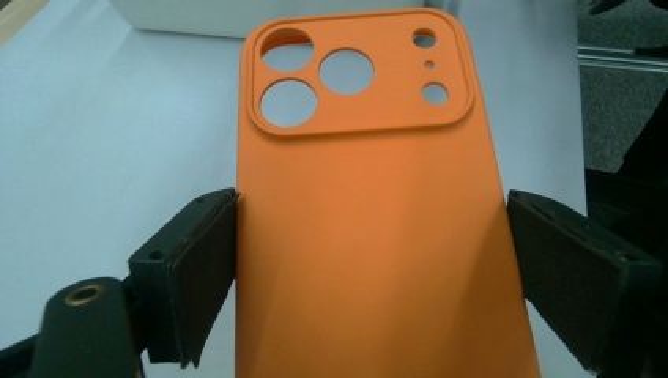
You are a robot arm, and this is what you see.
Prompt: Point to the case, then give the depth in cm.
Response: (371, 235), 8.4 cm

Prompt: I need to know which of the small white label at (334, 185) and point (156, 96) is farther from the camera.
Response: This image doesn't seem to have a small white label in it.

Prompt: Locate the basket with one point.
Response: I can't tell, because I don't see any basket.

